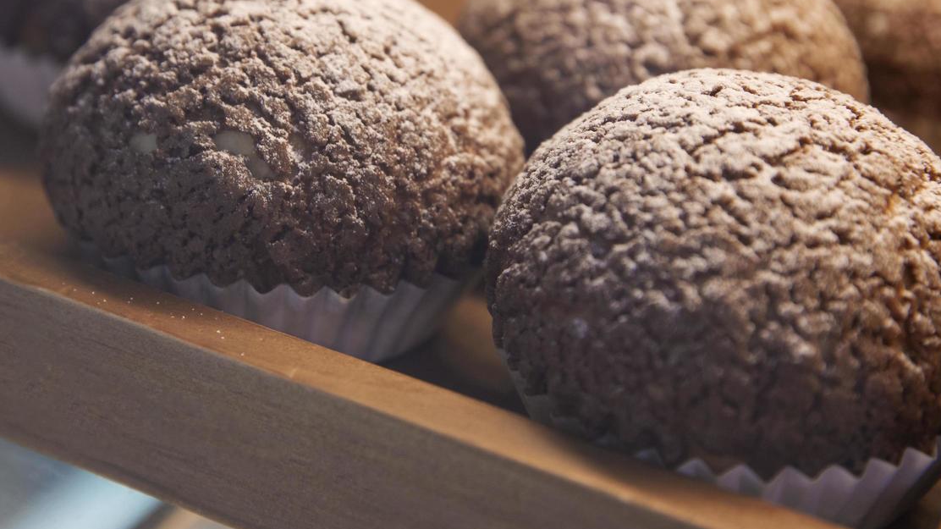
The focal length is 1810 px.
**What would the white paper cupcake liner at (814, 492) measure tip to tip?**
Somewhere around 6.4 centimeters.

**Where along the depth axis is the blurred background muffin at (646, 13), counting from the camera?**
Maybe 35.9 centimeters.

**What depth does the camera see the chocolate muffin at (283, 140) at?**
The chocolate muffin at (283, 140) sits about 32.0 centimeters away.

